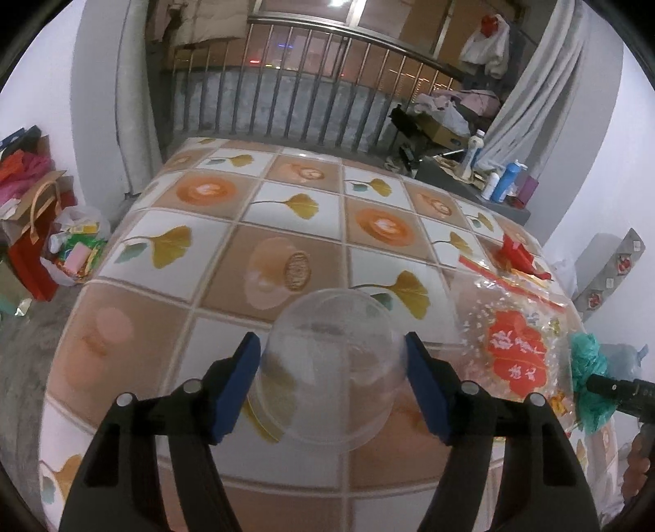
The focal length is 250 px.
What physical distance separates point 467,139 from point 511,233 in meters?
1.157

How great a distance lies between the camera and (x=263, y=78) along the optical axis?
149.5 centimetres

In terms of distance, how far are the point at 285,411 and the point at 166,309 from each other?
0.100 meters

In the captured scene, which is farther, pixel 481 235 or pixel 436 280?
pixel 481 235

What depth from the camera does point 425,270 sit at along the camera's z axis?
0.762ft

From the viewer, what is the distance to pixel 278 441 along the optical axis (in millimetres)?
106

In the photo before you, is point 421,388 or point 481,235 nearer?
point 421,388

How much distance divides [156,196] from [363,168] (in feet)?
1.008

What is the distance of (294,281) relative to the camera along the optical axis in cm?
18.4

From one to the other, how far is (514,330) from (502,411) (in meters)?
0.119

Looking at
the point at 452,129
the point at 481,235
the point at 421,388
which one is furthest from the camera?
the point at 452,129

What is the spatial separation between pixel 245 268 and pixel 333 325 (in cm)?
9.9

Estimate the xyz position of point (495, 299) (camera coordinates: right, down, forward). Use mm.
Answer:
(138, 19, 174)

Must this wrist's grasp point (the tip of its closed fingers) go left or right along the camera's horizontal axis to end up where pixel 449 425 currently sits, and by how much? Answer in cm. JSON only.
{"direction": "right", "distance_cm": 3.8}

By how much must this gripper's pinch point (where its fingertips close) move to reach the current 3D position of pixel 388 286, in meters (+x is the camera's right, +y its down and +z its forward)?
(0.050, -0.026, 0.073)

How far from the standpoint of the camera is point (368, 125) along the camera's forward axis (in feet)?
6.091

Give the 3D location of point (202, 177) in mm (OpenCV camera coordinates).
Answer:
(-152, -120, 261)

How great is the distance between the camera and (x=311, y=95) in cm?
165.4

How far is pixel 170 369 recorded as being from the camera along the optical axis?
0.374 feet

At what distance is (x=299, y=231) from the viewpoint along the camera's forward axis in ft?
0.745

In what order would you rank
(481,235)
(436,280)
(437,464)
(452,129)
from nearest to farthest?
1. (437,464)
2. (436,280)
3. (481,235)
4. (452,129)

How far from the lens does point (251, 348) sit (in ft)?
0.336

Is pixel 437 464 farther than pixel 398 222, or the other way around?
pixel 398 222

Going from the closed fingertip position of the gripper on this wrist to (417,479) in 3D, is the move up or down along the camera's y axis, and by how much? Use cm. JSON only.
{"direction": "down", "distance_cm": 8.0}

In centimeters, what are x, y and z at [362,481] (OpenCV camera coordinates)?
(1.8, 10.6, 9.8)

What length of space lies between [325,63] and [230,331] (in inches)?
84.79

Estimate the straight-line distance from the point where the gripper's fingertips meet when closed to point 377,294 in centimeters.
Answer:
7.7
